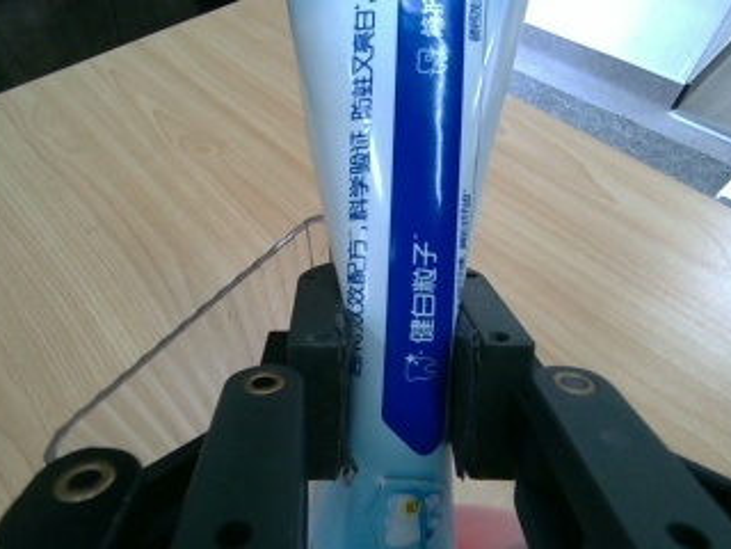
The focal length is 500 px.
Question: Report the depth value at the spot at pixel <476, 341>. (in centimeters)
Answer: Around 7.5cm.

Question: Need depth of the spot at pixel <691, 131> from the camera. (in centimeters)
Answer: I'd say 131.9cm.

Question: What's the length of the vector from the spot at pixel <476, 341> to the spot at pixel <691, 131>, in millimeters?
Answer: That's roughly 1542mm.

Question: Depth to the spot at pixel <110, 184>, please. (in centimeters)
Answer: I'd estimate 30.6cm.

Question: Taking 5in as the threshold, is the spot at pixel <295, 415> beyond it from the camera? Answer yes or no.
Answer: no

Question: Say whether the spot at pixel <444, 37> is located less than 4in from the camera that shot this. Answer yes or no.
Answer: yes

